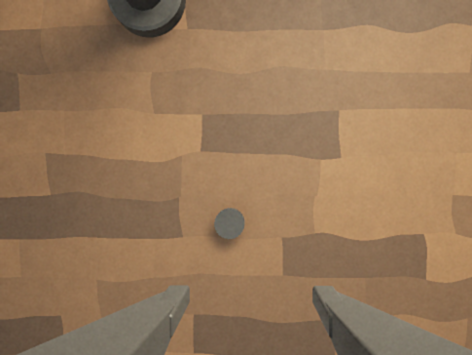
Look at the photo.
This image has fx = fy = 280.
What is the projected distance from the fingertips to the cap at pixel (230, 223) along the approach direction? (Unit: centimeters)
22.1 centimeters or so.
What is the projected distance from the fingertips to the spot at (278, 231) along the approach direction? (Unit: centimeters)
23.4 centimeters or so.
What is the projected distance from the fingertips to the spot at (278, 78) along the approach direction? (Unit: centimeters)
23.3 centimeters or so.
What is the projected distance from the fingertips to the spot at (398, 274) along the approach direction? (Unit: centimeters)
23.3 centimeters or so.
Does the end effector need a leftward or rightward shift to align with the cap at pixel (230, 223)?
For the cap at pixel (230, 223), it's left.
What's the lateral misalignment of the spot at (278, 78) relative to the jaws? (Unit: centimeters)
3.4 centimeters right to line up with the spot at (278, 78).
